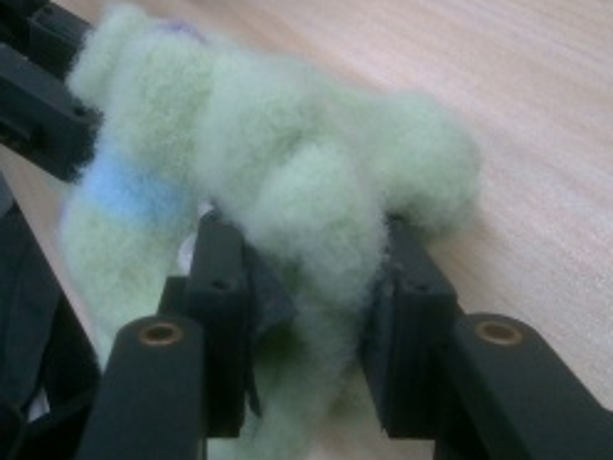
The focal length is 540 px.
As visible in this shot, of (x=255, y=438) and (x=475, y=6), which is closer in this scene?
(x=255, y=438)

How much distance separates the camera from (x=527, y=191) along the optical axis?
127mm

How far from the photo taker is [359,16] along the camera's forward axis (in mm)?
164

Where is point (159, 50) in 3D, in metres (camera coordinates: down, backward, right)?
(-0.032, -0.091, -0.026)

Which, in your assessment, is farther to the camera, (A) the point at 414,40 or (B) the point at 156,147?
(A) the point at 414,40

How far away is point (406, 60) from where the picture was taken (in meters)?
0.152

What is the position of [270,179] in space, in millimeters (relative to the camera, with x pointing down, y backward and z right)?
(-8, -83, -6)

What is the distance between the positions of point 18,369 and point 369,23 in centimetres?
23.5

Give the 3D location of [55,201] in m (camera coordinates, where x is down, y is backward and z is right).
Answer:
(-0.010, -0.181, -0.089)

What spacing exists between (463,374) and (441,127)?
0.045 meters

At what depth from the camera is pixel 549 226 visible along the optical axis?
0.404 feet

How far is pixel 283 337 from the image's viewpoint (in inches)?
3.35

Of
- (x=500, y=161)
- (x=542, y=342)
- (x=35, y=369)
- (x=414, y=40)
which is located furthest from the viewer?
(x=35, y=369)

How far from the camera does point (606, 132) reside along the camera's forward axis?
12.6cm

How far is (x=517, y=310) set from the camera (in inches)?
4.69

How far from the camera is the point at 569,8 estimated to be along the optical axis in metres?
0.140

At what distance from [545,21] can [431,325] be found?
10.4 cm

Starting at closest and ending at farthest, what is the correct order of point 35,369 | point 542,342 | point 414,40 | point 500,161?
point 542,342 → point 500,161 → point 414,40 → point 35,369

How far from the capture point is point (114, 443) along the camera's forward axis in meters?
0.048

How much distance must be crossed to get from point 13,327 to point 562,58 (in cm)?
27.3

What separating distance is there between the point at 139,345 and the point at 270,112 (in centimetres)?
4.1

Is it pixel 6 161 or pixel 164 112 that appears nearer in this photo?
pixel 164 112

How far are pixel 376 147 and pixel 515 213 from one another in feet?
0.164
